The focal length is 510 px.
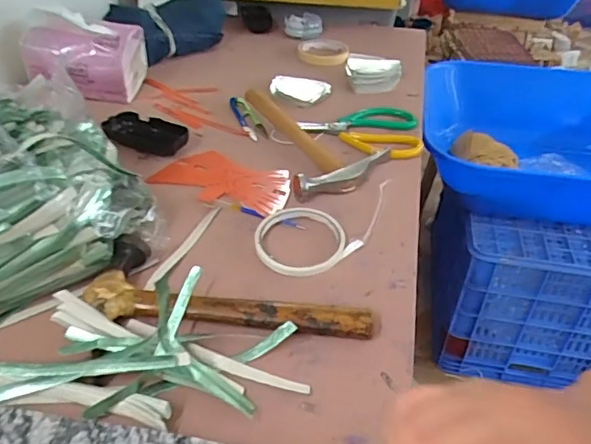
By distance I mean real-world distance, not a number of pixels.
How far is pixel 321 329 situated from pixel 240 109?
1.353 ft

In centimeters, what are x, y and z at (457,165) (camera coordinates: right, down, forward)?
(30.4, -10.6, 95.0)

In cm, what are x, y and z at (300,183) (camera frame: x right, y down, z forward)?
(0.5, -4.1, 54.9)

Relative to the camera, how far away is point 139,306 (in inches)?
16.50

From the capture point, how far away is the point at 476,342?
116.3cm

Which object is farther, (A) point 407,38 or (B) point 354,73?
(A) point 407,38

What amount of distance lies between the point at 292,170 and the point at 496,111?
3.129ft

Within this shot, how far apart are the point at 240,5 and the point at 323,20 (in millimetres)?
188

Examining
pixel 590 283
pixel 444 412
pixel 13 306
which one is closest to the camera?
pixel 444 412

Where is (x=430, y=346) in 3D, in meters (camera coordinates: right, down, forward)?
(0.341, 0.314, 1.285)

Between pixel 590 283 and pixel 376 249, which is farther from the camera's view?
pixel 590 283

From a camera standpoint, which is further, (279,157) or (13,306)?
(279,157)

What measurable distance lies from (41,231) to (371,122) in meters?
0.452

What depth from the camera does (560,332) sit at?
108.9 centimetres

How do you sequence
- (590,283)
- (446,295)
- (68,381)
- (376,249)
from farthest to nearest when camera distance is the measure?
(446,295)
(590,283)
(376,249)
(68,381)

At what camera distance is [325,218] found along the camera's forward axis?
20.81 inches

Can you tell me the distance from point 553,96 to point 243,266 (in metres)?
1.142

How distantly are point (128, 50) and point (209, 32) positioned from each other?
0.679ft

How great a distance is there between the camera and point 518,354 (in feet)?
3.782

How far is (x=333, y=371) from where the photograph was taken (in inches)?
15.60

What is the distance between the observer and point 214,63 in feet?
2.947

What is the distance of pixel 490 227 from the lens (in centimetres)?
107.0

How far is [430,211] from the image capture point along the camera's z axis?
1.661 m
